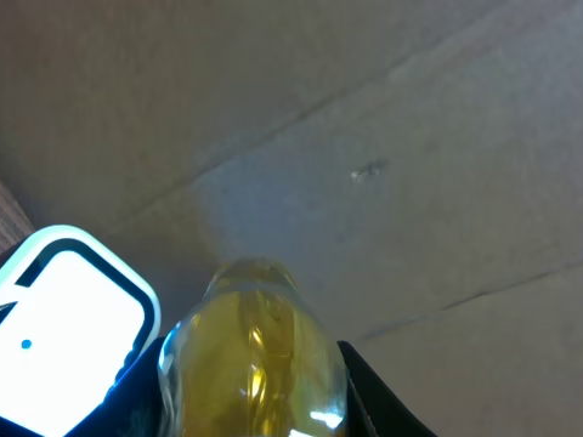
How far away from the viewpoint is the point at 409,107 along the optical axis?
0.715ft

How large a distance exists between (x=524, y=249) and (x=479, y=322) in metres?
0.051

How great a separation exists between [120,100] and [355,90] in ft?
0.493

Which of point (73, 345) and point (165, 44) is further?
point (165, 44)

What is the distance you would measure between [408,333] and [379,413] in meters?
0.206

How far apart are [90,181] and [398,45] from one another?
21.7 cm

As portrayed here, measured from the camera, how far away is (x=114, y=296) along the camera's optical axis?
0.203m

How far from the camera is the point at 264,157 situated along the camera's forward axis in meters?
0.241

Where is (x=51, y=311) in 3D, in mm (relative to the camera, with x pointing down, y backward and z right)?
(42, -172, -109)

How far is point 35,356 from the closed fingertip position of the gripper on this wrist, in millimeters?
126

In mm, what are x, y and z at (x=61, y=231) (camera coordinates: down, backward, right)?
(6, -183, -112)

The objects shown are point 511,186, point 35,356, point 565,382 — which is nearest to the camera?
point 35,356

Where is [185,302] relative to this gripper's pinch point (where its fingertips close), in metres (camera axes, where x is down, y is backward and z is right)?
(0.027, -0.187, -0.071)

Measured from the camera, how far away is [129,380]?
0.225 ft

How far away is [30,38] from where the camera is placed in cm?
25.2

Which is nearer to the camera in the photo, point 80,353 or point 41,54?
point 80,353

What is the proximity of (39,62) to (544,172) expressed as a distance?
0.318 meters

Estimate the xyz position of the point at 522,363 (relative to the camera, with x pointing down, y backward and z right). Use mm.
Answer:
(88, -246, 139)

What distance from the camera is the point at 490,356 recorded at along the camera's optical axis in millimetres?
248

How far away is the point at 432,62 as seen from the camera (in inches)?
8.25

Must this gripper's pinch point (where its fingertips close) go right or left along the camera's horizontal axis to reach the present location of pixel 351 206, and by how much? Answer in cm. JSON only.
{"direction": "right", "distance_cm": 4.2}

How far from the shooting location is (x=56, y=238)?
0.181 metres

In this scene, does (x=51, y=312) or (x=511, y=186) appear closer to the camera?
(x=51, y=312)

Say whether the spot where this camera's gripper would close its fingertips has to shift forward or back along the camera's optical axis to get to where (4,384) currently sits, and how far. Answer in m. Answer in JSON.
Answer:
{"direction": "forward", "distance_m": 0.054}

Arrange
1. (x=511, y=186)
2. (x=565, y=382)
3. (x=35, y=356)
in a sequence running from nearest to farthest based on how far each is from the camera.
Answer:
(x=35, y=356) < (x=511, y=186) < (x=565, y=382)

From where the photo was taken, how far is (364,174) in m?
0.232

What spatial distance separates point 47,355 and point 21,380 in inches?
0.55
